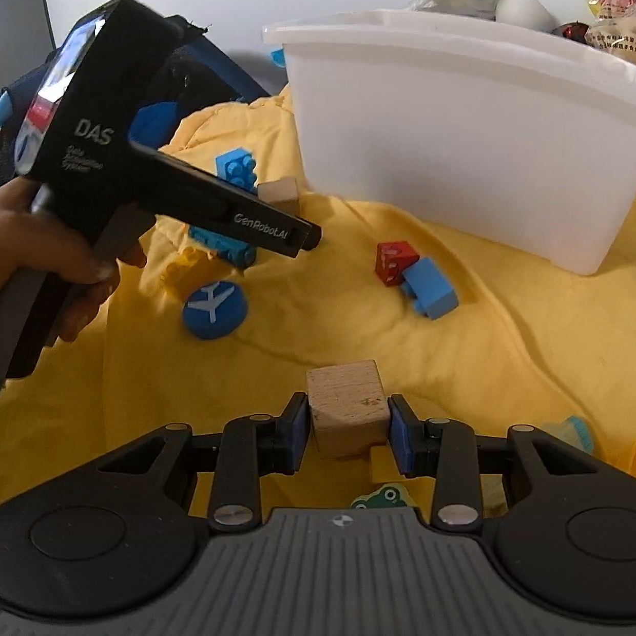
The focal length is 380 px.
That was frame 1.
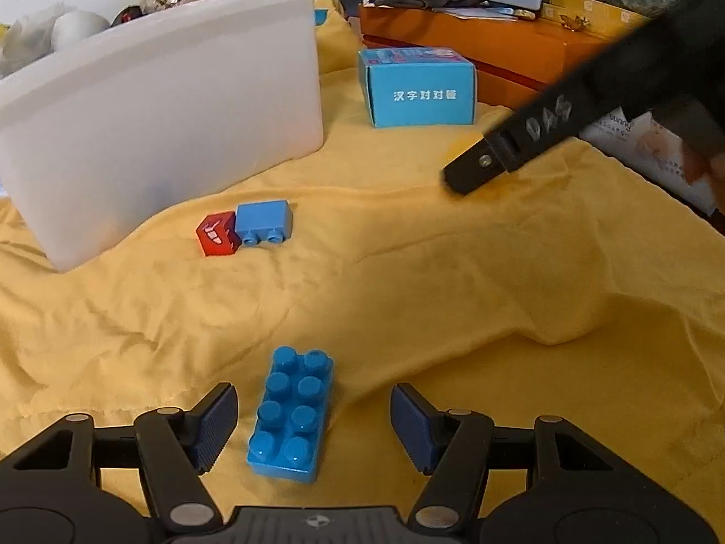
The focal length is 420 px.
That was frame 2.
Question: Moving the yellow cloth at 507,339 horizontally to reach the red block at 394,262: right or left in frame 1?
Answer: left

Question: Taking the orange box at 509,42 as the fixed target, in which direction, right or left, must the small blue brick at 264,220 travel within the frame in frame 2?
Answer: right

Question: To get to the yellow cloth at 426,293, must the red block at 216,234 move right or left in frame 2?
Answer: right

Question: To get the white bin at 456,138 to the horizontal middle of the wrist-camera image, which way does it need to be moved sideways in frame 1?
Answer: left

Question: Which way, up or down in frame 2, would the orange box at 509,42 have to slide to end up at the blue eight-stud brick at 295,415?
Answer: down

